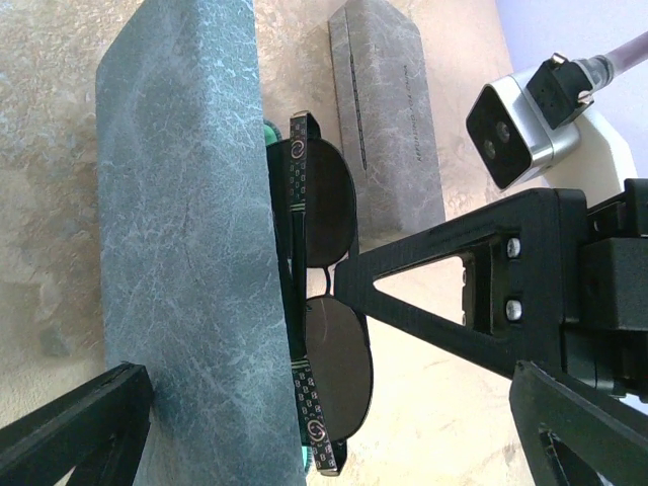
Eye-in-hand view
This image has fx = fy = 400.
<question>Checking: how far is the spot at pixel column 580, row 239 from my camera right now in centimeters? Reply in plain English.</question>
<answer>It's about 12.8 centimeters away.</answer>
<question>What distance separates the spot at pixel column 42, row 90 from the spot at pixel column 580, row 239 in centimeters? Reply in plain English.</question>
<answer>It comes to 19.0 centimeters.</answer>
<question>What's the distance from my viewpoint to the spot at pixel column 42, row 90 in centimeters? Reply in plain English.</question>
<answer>I'd say 13.7 centimeters.</answer>
<question>Estimate the true distance between the spot at pixel column 326, row 259 and the spot at pixel column 387, row 266. I need it in centimeters. Reply in plain English.</question>
<answer>Around 2.8 centimeters, point to point.</answer>
<question>Please compute the straight-line distance between the spot at pixel column 223, row 66 and the spot at pixel column 137, row 124. I need it in centimeters. Reply in plain English.</question>
<answer>They're about 3.3 centimeters apart.</answer>
<question>I'd like the distance from the camera to the spot at pixel column 326, row 259. I need it in centimeters. Reply in plain English.</question>
<answer>Somewhere near 16.7 centimeters.</answer>
